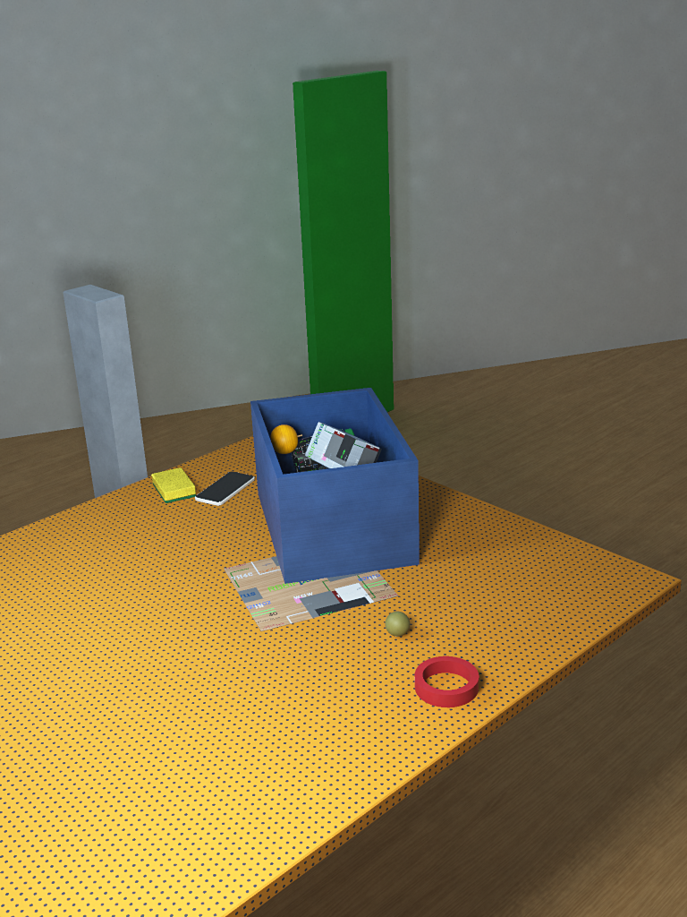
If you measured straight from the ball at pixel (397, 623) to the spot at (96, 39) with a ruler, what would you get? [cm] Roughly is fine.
308
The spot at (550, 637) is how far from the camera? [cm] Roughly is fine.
181
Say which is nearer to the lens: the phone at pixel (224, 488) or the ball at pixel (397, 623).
ball
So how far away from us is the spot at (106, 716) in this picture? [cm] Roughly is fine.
166
